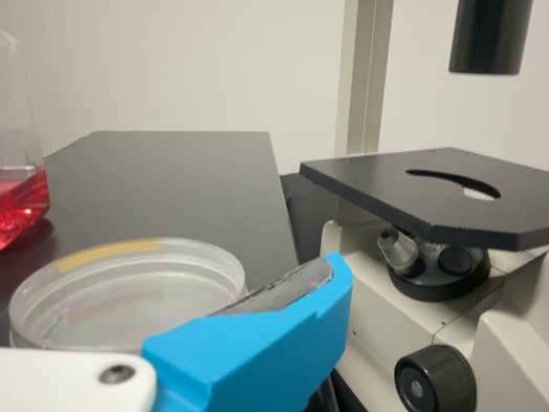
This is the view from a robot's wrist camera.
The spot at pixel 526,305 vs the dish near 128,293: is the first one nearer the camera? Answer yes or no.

No.

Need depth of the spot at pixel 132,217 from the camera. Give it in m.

Around 0.331 m.

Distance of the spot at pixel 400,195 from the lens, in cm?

Around 30.7 cm.

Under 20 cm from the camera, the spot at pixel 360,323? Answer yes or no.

No.

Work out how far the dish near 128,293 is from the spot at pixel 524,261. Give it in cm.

Around 28.7 cm.

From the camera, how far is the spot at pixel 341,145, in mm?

Around 452 mm.

